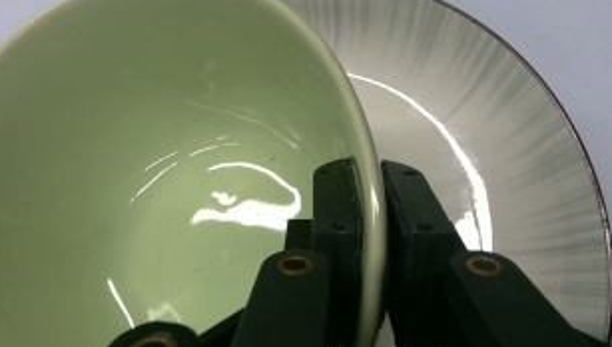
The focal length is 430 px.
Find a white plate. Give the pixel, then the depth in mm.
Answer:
(493, 140), 130 mm

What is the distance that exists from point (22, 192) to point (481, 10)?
0.158 m

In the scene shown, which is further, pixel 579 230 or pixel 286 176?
pixel 286 176

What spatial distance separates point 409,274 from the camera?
71 mm

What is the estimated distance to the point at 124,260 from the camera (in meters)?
0.138

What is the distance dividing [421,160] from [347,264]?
7.9 cm

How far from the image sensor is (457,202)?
5.30 inches

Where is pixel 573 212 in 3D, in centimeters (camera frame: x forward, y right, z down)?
(11.1, 7.1, 1.0)

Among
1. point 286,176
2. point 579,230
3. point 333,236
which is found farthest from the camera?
point 286,176

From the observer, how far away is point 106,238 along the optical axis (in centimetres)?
13.4

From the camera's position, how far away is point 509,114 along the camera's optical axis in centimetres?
12.4

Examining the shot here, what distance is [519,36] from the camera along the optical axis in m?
0.152

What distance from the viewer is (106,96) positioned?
108mm

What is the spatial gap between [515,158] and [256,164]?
0.255ft

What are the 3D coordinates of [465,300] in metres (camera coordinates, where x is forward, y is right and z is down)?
(0.061, 0.023, 0.018)

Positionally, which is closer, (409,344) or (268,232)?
(409,344)

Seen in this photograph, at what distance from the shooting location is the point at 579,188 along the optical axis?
0.358 ft

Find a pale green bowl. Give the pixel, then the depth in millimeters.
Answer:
(136, 178), 135 millimeters
